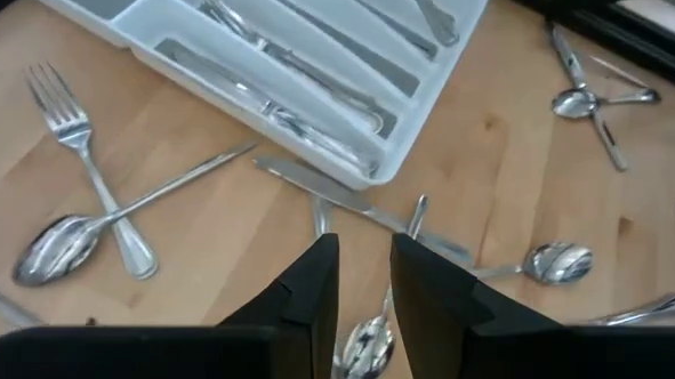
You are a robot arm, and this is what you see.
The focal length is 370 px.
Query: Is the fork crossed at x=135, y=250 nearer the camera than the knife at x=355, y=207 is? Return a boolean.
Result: true
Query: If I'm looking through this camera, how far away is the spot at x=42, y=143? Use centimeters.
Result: The camera is 29.2 cm from the spot at x=42, y=143.
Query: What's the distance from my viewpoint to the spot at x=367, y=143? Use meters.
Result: I'd say 0.338 m.
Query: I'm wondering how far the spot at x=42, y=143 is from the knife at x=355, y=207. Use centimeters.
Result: It's about 26.0 cm.
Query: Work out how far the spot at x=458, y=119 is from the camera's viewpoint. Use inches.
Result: About 15.5 in.
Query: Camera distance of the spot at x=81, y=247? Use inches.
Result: Its depth is about 10.4 in.
